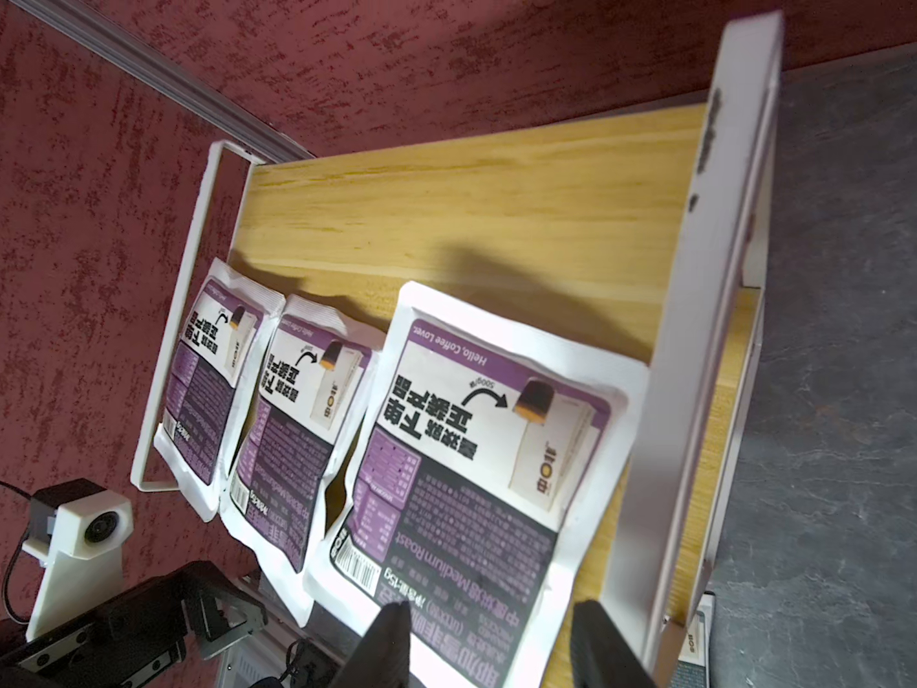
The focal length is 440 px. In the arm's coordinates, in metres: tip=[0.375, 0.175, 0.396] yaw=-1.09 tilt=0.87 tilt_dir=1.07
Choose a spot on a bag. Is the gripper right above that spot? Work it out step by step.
Bag: at (502, 411)
Spot straight below the gripper: (566, 591)
Offset right in the picture ≈ -0.017 m
Offset up in the picture ≈ 0.051 m
Picture right, in the arm's axes = (cos(yaw), sin(yaw)) = (cos(-1.09), sin(-1.09)) = (0.462, -0.887)
Picture up, in the arm's axes = (-sin(yaw), cos(yaw)) = (0.887, 0.462)
Move = offset right × picture right + offset up × picture up = -0.017 × (0.462, -0.887) + 0.051 × (0.887, 0.462) = (0.037, 0.039) m
Target = tip + move = (0.375, 0.175) + (0.037, 0.039) = (0.412, 0.214) m
Distance to move = √(0.037² + 0.039²) = 0.054 m
Lined up (within 0.02 m)? 0.054 ≥ 0.02, so no
